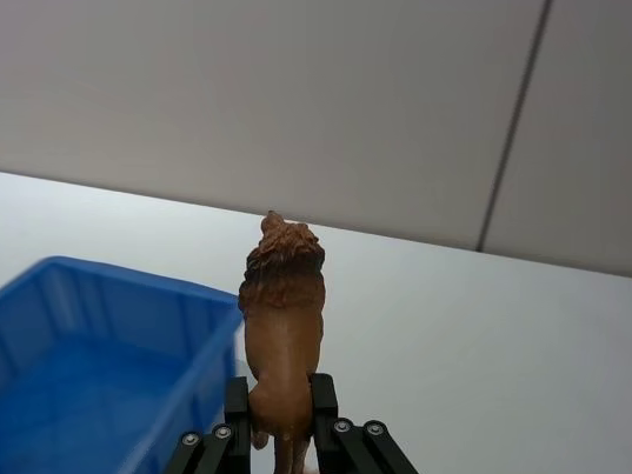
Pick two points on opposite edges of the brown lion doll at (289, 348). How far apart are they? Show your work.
Actual span ≈ 2.8 cm
Edges: (245, 348), (320, 348)
Apparent span = 320 - 245 = 75 px
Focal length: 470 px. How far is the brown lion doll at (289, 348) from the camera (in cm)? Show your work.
Depth = focal length × actual span / apparent span = 470 × 2.8 / 75 = 17.5 cm
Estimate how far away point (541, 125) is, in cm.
40.5
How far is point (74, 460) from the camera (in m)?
0.296
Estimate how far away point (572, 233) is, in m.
0.444
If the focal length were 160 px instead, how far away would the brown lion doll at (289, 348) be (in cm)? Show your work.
Depth = focal length × actual span / apparent span = 160 × 2.8 / 75 = 6.0 cm
